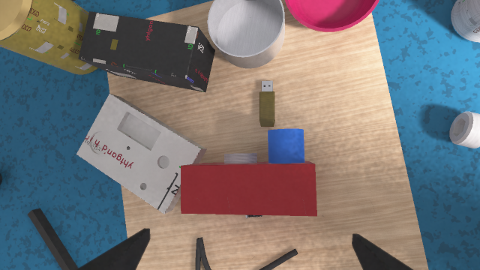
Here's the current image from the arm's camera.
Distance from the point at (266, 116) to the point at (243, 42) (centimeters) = 9
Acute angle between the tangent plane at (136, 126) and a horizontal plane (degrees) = 0
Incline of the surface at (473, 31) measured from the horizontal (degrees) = 90
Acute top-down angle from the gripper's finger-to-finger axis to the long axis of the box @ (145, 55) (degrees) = 12
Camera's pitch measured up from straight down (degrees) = 11
